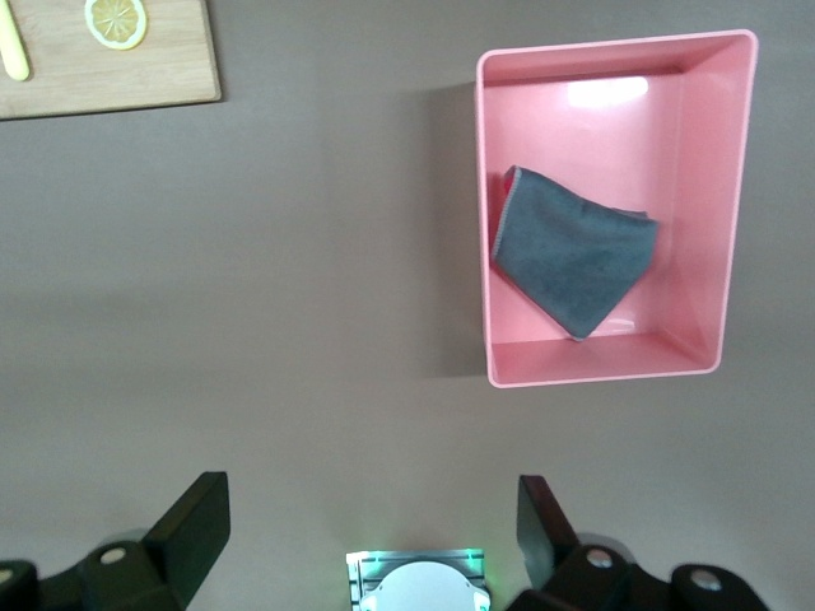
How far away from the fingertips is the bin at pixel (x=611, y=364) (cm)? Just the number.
43.5
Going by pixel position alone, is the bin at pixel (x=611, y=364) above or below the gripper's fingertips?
above
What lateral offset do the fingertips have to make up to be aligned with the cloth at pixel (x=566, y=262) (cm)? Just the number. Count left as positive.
-19.1
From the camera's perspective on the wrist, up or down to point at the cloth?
up
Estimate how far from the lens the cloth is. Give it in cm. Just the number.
55.8
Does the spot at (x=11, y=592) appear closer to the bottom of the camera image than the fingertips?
yes
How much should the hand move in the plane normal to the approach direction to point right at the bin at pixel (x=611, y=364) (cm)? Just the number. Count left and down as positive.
(-23.3, 4.5)
